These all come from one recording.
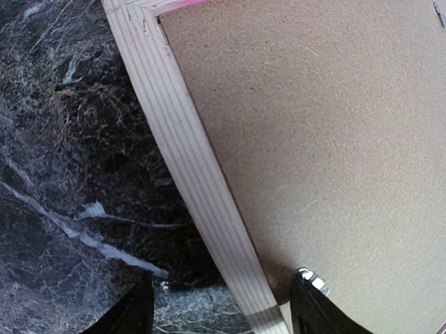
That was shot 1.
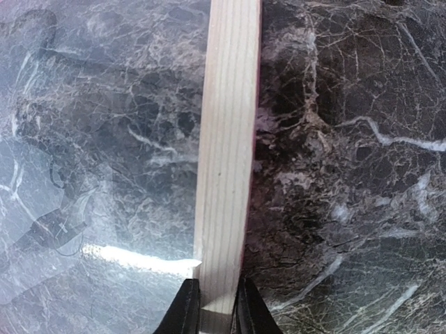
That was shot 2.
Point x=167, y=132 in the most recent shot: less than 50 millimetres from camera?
No
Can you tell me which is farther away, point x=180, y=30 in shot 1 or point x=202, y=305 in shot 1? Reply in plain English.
Of point x=180, y=30 in shot 1 and point x=202, y=305 in shot 1, the camera is farther from point x=202, y=305 in shot 1.
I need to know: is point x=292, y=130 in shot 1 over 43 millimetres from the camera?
Yes
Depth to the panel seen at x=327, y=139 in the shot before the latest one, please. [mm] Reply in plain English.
From the lens, the panel seen at x=327, y=139 in the shot before the latest one is about 92 millimetres away.
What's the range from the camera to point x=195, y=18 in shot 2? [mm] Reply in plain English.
Point x=195, y=18 in shot 2 has a depth from the camera of 91 millimetres.
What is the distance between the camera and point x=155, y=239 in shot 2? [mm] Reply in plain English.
The estimated depth of point x=155, y=239 in shot 2 from the camera is 106 millimetres.
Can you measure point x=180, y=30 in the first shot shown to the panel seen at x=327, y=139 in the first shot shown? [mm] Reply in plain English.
The 3D distance between point x=180, y=30 in the first shot shown and the panel seen at x=327, y=139 in the first shot shown comes to 73 millimetres.
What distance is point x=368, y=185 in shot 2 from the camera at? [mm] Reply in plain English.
The range from the camera to point x=368, y=185 in shot 2 is 85 millimetres.
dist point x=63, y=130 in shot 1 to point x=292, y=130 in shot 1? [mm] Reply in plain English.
Going straight from point x=63, y=130 in shot 1 to point x=292, y=130 in shot 1 covers 89 millimetres.
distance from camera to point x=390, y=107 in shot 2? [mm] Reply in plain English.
Measured from the camera, point x=390, y=107 in shot 2 is 79 millimetres away.
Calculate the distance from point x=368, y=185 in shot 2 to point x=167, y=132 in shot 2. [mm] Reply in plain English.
The estimated distance from point x=167, y=132 in shot 2 to point x=368, y=185 in shot 2 is 87 millimetres.
